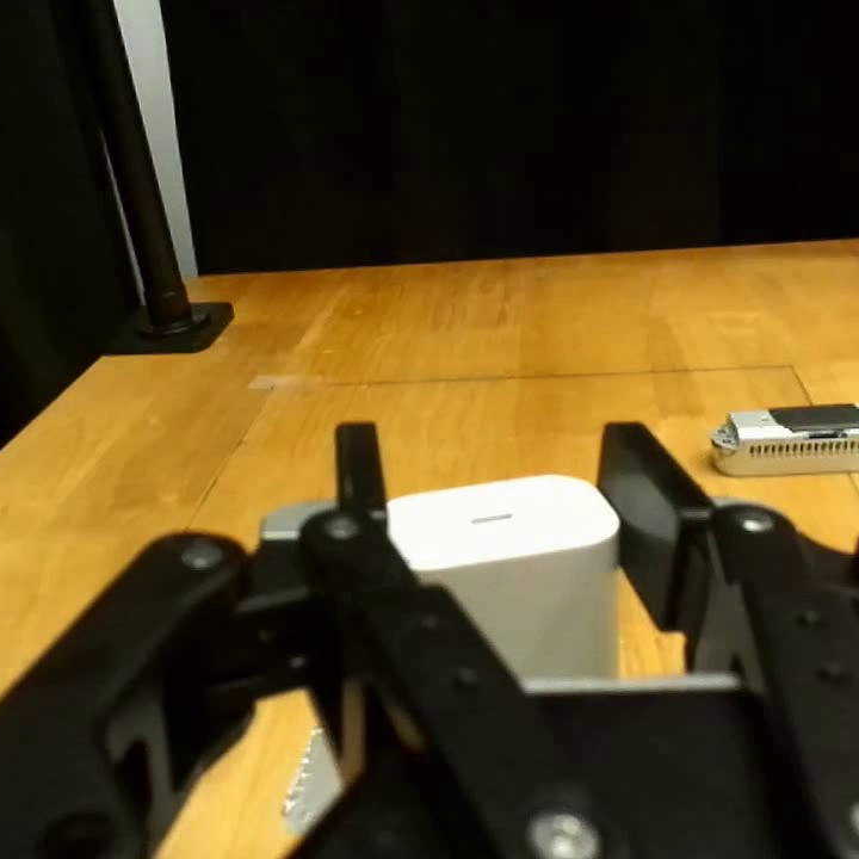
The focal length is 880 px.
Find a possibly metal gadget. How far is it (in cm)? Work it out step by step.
Position in the image: (853, 437)
Edges: (816, 406), (819, 471)
Size in pixels = sqrt((819 - 816)^2 + (471 - 406)^2) = 65 px
Physical size: about 3.1 cm
Depth = focal length * physical size / size in pixels = 880 * 3.1 / 65 = 42.0 cm
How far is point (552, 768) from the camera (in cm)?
7.3
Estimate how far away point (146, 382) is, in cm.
60.7
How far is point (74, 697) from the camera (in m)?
0.091
